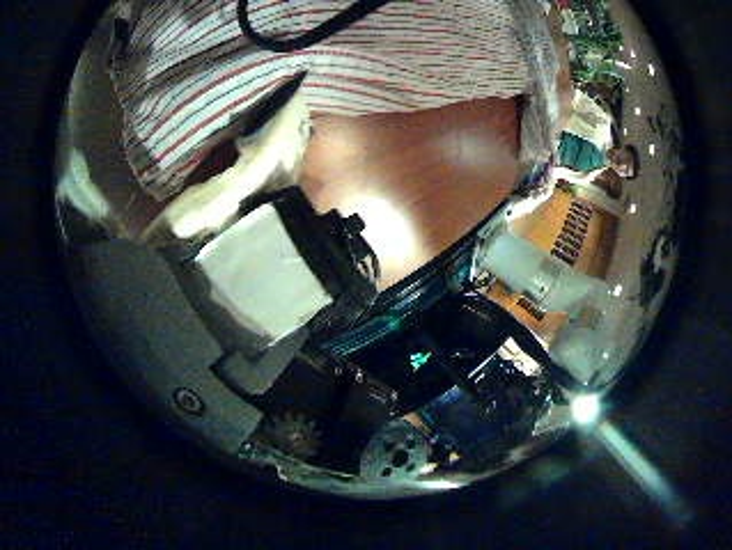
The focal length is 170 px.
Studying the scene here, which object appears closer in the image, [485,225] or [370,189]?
[370,189]

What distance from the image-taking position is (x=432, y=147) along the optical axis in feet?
0.232

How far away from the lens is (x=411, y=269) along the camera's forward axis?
5.63 inches

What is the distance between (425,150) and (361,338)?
0.326 metres

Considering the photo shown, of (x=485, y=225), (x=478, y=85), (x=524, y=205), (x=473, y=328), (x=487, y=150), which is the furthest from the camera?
(x=524, y=205)

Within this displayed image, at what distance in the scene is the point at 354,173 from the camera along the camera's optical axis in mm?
66

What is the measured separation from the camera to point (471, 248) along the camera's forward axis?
0.303 meters

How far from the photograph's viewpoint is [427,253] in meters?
0.138

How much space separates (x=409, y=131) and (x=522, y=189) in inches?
31.31

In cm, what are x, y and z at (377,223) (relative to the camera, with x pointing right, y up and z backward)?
(0.6, 2.7, -9.3)

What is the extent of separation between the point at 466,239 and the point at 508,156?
179 millimetres

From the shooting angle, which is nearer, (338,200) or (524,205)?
(338,200)

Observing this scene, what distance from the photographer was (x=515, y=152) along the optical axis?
0.109 m

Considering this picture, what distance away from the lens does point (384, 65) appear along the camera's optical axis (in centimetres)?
3.0

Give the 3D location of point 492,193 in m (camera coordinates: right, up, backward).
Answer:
(0.122, 0.063, -0.130)

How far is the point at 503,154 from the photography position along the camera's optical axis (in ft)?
0.336

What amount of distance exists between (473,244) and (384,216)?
277mm

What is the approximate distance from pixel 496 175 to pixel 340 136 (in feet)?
0.489

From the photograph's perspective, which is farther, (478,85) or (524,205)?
(524,205)

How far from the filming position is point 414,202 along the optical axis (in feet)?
0.306

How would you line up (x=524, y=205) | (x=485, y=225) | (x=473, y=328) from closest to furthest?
(x=485, y=225)
(x=473, y=328)
(x=524, y=205)

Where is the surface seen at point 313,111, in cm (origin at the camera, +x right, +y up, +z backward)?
(-2.1, 5.5, -4.1)

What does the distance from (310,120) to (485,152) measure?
12.8 cm
